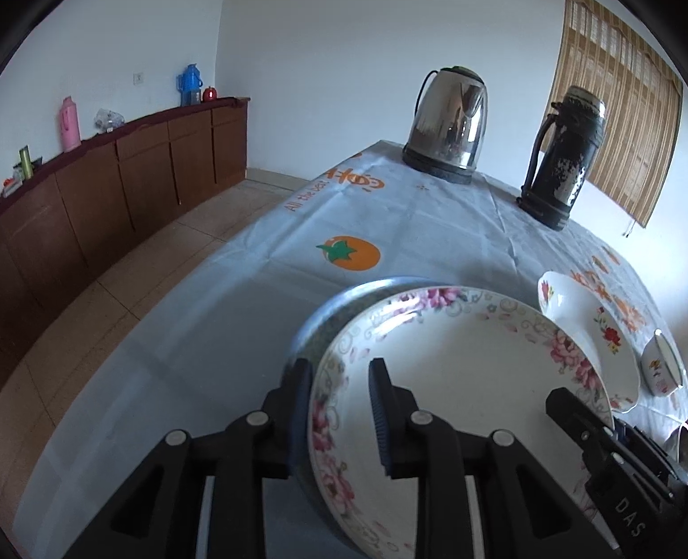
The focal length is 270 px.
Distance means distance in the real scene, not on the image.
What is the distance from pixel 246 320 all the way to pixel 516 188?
0.764 meters

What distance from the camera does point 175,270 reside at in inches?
52.43

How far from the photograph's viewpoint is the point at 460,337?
0.161 m

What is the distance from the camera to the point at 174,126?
4.275 ft

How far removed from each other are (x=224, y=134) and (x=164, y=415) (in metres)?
2.234

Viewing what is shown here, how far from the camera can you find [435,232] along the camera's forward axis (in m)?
0.310

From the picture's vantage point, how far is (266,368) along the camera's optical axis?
15.1 centimetres

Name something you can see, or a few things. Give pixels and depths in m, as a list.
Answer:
- bench (241, 279): 0.203 m
- grey-blue dish (330, 310): 0.151 m

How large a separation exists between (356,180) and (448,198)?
153 mm

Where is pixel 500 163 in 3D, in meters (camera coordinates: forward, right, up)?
(1.460, 1.024, 0.781)

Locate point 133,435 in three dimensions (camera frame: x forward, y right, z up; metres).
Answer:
(0.098, -0.117, -0.084)

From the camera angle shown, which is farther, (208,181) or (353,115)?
(208,181)

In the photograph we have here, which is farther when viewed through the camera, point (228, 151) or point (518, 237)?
point (228, 151)

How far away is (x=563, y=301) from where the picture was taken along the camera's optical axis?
9.26 inches

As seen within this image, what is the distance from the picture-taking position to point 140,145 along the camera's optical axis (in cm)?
113.7

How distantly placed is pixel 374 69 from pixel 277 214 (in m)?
1.767

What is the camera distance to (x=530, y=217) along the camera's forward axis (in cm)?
46.3

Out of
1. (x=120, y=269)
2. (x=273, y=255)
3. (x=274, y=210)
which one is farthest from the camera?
(x=120, y=269)
